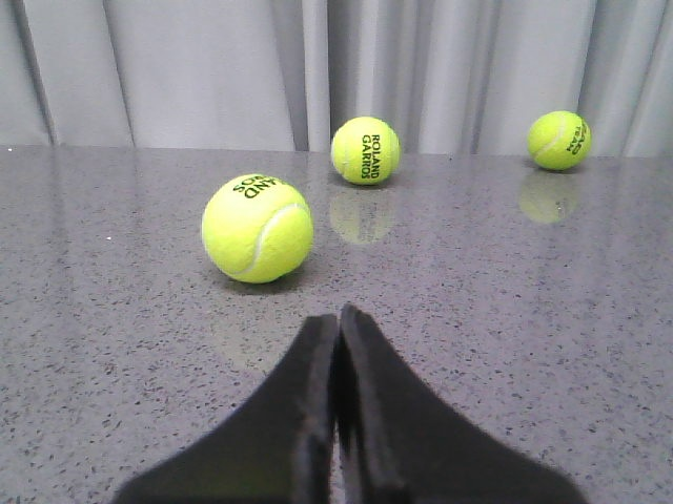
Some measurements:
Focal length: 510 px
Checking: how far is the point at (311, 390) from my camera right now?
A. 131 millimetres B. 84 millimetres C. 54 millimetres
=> B.
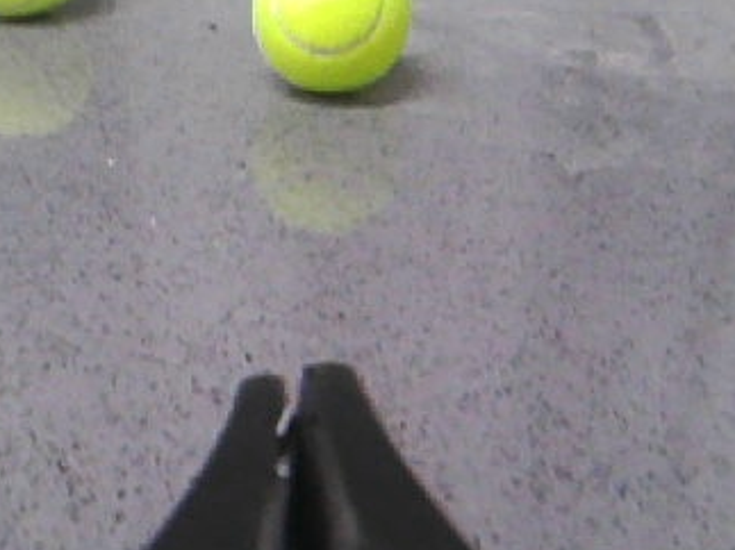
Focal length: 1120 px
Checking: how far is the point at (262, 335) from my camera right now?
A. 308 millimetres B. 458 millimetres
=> A.
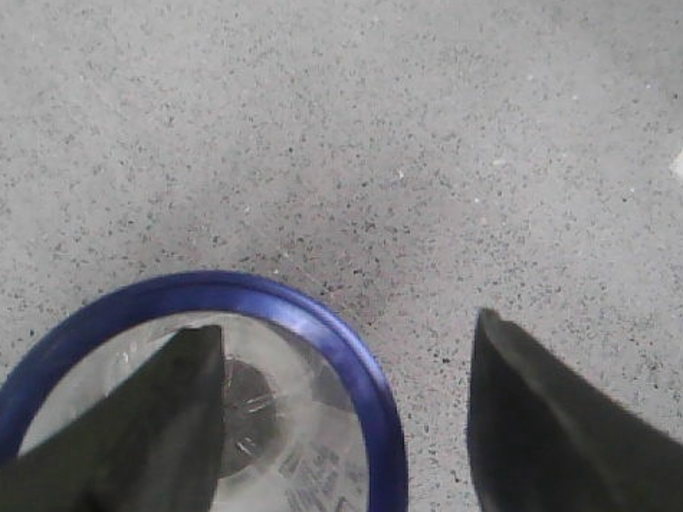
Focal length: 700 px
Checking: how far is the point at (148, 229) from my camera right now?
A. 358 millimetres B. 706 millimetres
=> A.
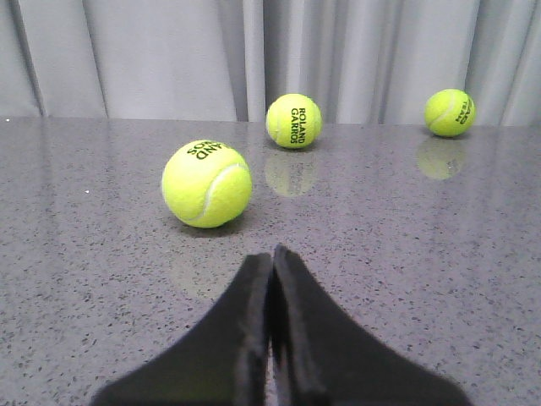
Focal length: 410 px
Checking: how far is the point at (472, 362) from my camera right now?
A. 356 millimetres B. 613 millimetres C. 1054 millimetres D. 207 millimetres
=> D.
